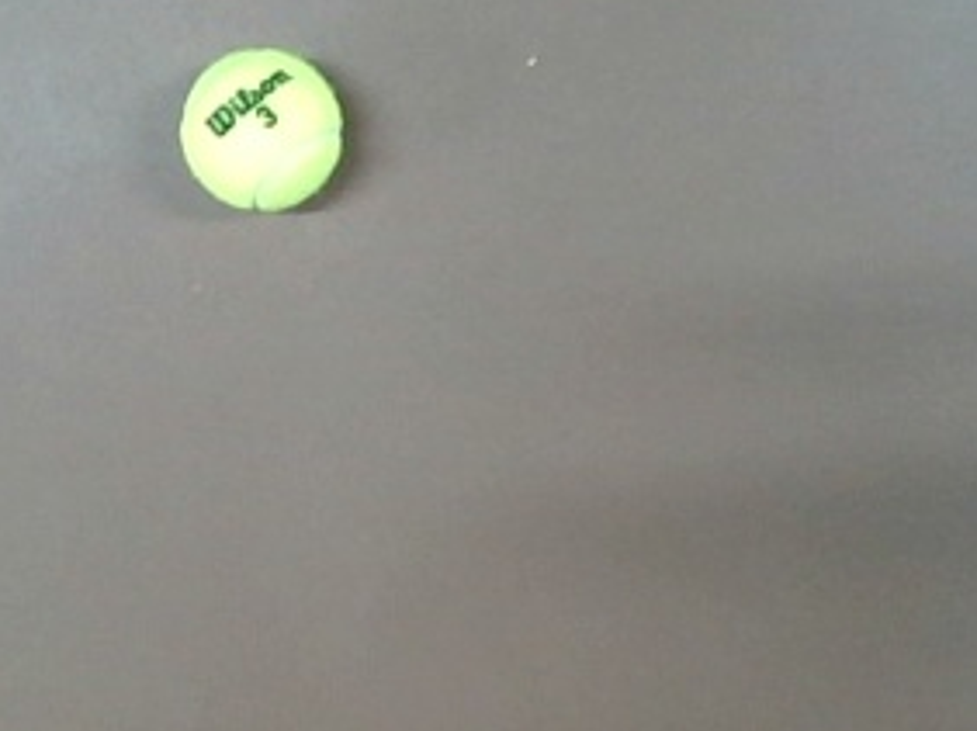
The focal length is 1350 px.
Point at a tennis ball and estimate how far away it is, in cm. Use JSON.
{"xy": [265, 122], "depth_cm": 55.0}
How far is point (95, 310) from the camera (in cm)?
63.0
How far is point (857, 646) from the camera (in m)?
0.643
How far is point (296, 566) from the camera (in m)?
0.647
